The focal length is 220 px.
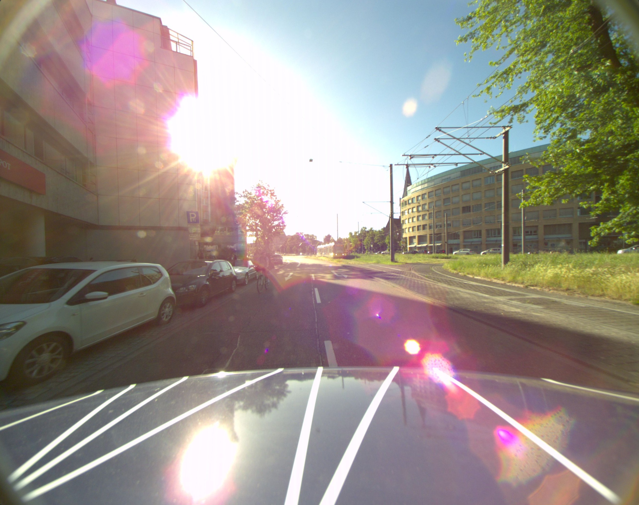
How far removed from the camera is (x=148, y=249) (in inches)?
614

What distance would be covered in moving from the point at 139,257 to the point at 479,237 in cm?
7400

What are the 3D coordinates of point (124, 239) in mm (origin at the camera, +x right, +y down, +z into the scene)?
(-13190, -1062, 15085)

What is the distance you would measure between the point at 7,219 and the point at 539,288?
23455 mm

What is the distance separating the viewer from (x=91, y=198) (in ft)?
46.0

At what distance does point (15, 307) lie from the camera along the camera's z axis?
10.3 feet

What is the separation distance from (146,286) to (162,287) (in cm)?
37

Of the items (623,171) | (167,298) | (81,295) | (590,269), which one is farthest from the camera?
(590,269)

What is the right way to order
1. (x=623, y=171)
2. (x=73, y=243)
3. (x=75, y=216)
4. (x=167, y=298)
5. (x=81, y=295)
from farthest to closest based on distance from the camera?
(x=73, y=243), (x=75, y=216), (x=623, y=171), (x=167, y=298), (x=81, y=295)

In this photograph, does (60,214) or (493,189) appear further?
(493,189)

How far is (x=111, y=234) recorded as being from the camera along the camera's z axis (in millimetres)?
14817

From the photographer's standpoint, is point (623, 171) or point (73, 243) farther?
point (73, 243)

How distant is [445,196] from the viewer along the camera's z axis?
227ft

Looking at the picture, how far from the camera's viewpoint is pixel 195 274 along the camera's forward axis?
28.1 feet

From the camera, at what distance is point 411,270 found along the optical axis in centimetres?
1700

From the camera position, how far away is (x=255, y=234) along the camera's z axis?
39470 millimetres

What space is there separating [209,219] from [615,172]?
50.8m

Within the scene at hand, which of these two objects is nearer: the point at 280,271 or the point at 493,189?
the point at 280,271

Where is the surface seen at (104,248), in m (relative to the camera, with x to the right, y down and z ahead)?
(-14.15, -0.43, 14.68)

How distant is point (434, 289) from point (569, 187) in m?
5.42

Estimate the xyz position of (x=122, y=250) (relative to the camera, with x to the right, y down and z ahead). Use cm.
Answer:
(-1329, -32, 1505)

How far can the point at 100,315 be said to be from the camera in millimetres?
3637

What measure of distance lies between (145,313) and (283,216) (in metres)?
34.5
